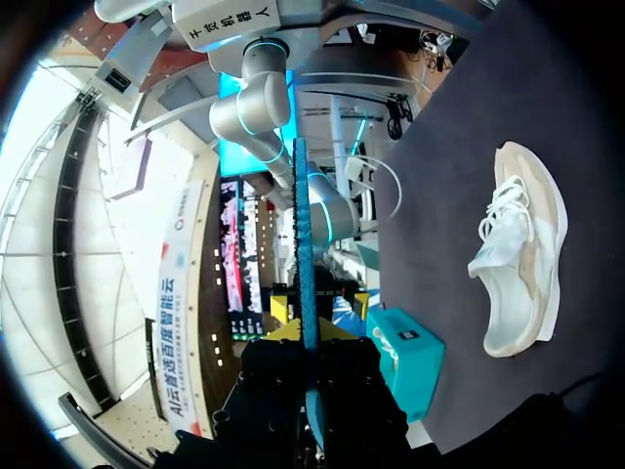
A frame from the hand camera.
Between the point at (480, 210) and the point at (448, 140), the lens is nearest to the point at (480, 210).
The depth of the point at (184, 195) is 5.0 meters.
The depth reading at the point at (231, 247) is 6.2 meters.
